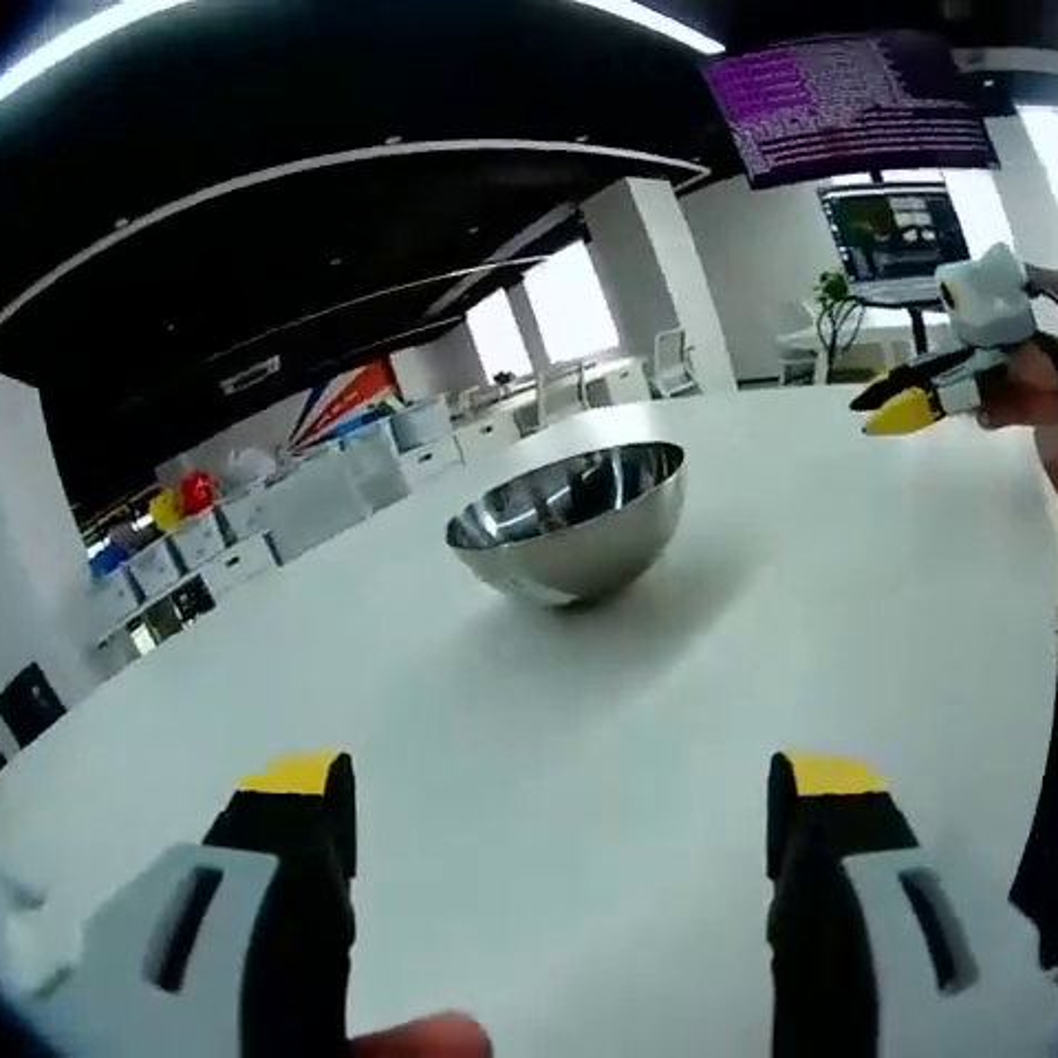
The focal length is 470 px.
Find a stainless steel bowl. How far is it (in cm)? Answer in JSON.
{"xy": [565, 534], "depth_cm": 29.4}
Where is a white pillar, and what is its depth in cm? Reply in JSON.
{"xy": [644, 247], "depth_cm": 360.3}
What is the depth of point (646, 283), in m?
3.81
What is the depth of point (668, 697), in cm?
24.6
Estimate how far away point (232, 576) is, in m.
1.83
